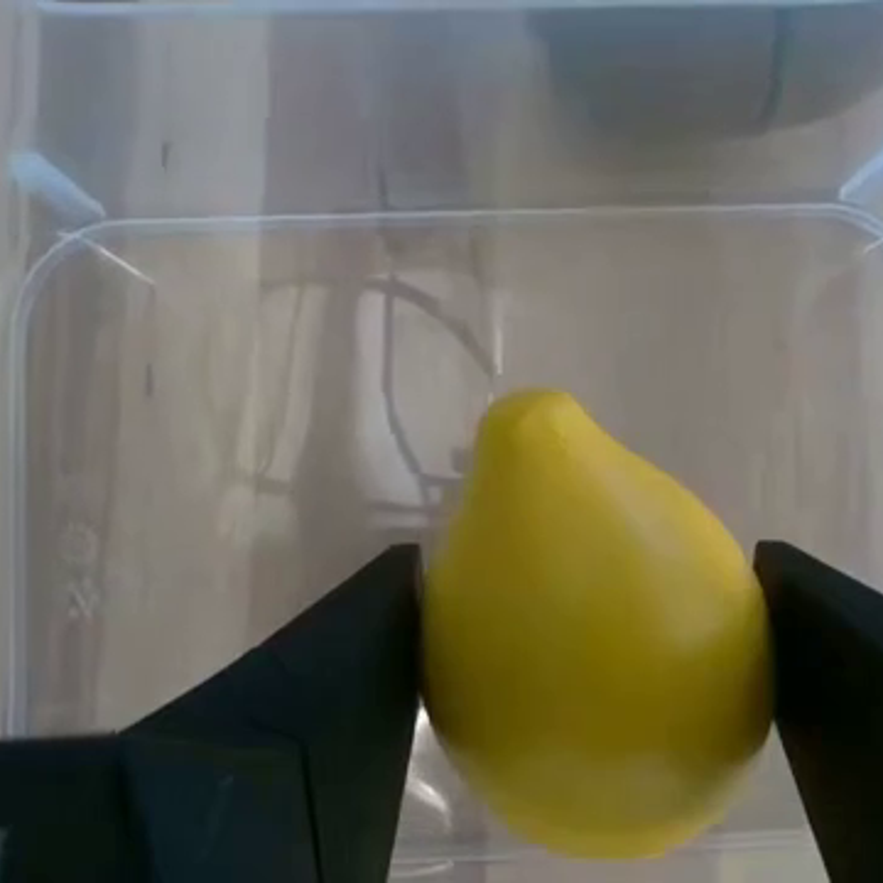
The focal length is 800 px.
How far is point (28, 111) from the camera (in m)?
0.150
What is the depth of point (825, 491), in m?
0.151
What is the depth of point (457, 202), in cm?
15.1
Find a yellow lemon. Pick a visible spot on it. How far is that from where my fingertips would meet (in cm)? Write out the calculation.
Where the fingertips would meet: pixel (597, 580), depth ≈ 10.9 cm
Yellow lemon: pixel (592, 602), depth ≈ 8.5 cm
Forward = object depth − fingertip depth = 8.5 − 10.9 = -2.4 cm
Right of the fingertips ≈ -0.3 cm
Down from the fingertips ≈ -0.2 cm
Distance = √(forward² + right² + down²) = √((-2.4)² + (-0.3)² + (-0.2)²) = 2.4 cm
